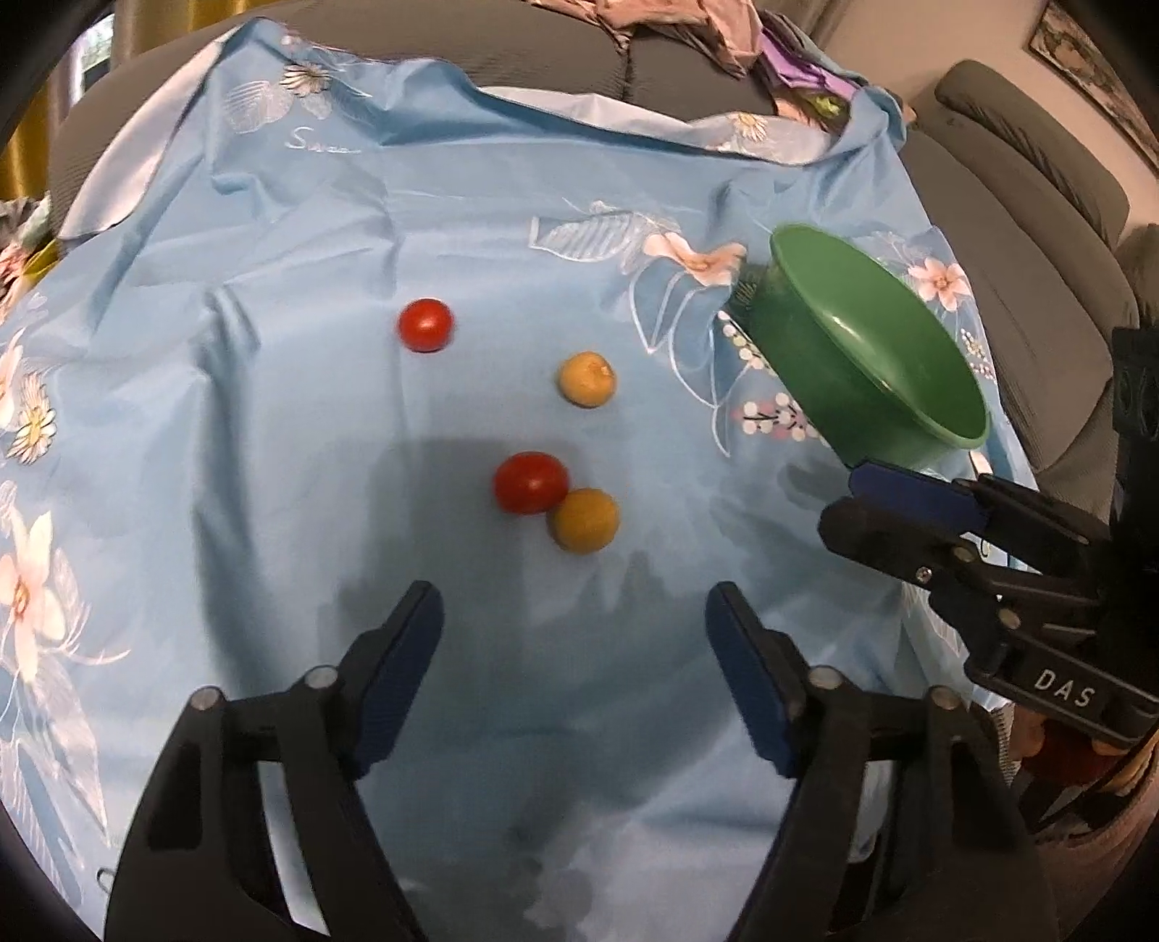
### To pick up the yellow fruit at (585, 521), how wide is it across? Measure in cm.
2.7

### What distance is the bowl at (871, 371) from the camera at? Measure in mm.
182

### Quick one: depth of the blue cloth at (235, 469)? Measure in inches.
5.8

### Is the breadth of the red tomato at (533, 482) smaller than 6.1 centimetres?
Yes.

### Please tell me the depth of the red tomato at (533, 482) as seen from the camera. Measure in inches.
6.5

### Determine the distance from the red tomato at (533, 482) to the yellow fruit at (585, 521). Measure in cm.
2.4

